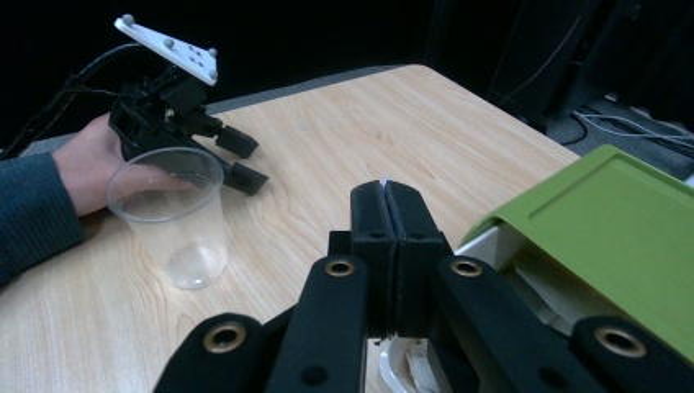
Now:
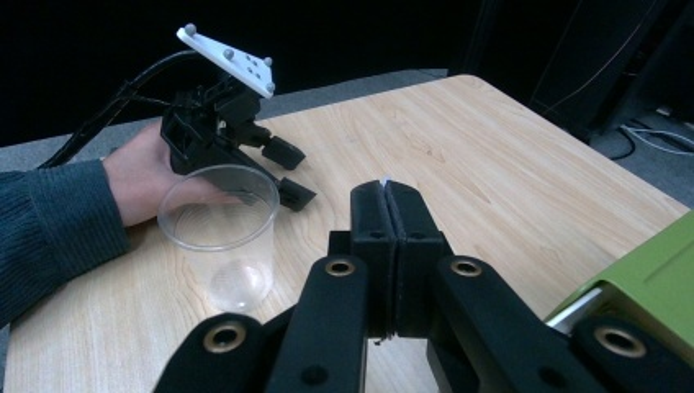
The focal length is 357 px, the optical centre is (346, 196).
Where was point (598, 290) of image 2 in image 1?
[495, 228]
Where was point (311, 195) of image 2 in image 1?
[264, 179]
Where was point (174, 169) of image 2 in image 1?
[125, 158]
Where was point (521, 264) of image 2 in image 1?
[461, 230]
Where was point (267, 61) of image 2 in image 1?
[211, 52]
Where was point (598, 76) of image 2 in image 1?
[548, 65]
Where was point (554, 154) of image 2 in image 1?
[494, 133]
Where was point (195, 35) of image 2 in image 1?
[133, 25]
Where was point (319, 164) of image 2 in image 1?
[274, 152]
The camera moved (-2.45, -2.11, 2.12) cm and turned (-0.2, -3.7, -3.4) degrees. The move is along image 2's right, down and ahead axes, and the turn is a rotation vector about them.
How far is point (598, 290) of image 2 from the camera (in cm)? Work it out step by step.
Match in image 1: (495, 228)
Lens distortion: small
Corrected for the turn = (495, 228) rotated by (0.2, 3.7, 3.4) degrees = (521, 237)
Disparity in x = 521 - 598 = -77 px
Pixels from centre = 521 - 346 = 175 px
Depth = (focal length · move right - pixels from centre · move ahead) / disparity = (357 · (-2.45) - 175 · 2.12) / (-77) = (-874.65 - 371) / (-77) = -1245.65 / (-77) = 16.2 cm
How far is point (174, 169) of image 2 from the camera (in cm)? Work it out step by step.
Match in image 1: (125, 158)
Lens distortion: small
Corrected for the turn = (125, 158) rotated by (0.2, 3.7, 3.4) degrees = (158, 146)
Disparity in y = 146 - 169 = -23 px
Pixels from centre = 146 - 196 = -50 px
Depth = (focal length · move down - pixels from centre · move ahead) / disparity = (357 · (-2.11) - (-50) · 2.12) / (-23) = (-753.27 - (-106)) / (-23) = -647.27 / (-23) = 28.1 cm
